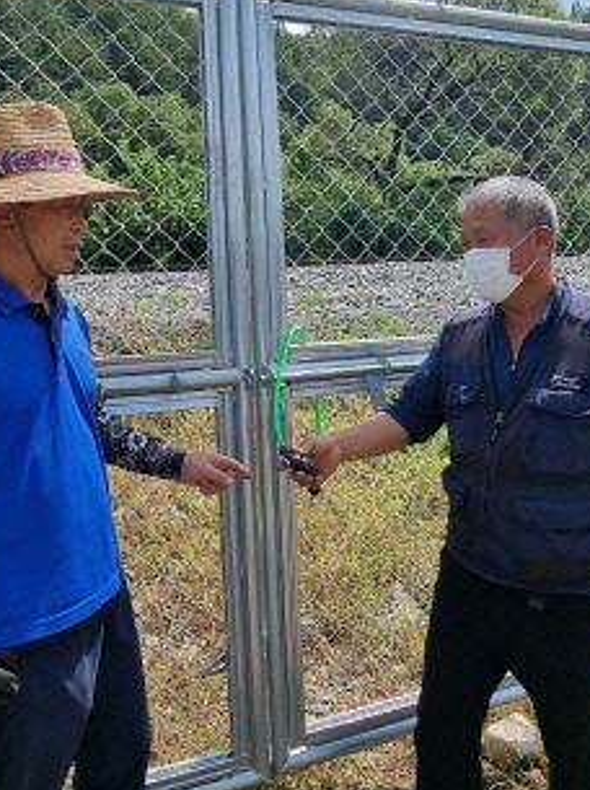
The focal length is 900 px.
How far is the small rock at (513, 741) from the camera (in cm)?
298.0
